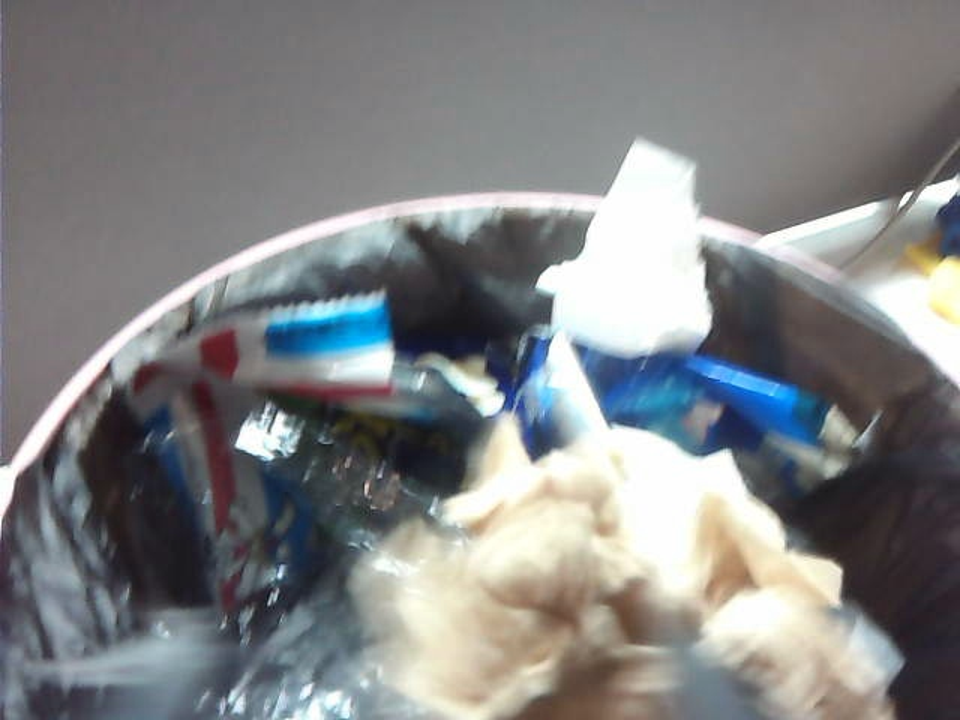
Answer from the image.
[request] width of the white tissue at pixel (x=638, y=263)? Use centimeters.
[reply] About 5.0cm
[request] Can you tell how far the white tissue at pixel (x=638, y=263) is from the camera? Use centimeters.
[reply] About 23.5cm
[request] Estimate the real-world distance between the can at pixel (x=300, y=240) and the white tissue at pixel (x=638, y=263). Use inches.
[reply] About 4.5in
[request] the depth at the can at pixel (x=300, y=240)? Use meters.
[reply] About 0.230m
